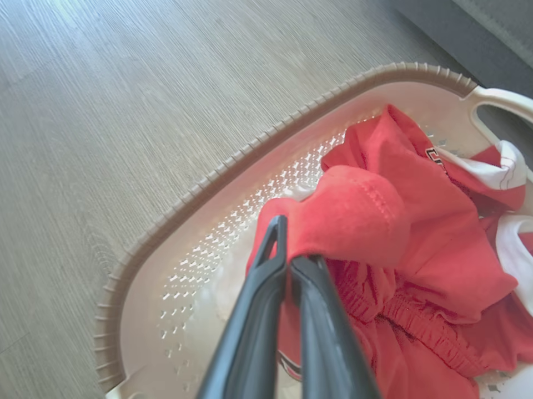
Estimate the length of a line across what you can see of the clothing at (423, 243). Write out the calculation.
True size: about 20.5 cm
Endpoints: (335, 147), (531, 361)
Apparent size = sqrt((531 - 335)^2 + (361 - 147)^2) = 290 px
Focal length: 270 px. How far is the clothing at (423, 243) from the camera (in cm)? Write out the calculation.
Depth = focal length * true size / apparent size = 270 * 20.5 / 290 = 19.1 cm
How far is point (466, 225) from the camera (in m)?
0.201
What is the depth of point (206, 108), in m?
0.355
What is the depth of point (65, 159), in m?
0.336
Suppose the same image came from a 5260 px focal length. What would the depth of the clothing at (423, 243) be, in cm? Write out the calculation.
Depth = focal length * true size / apparent size = 5260 * 20.5 / 290 = 371.8 cm
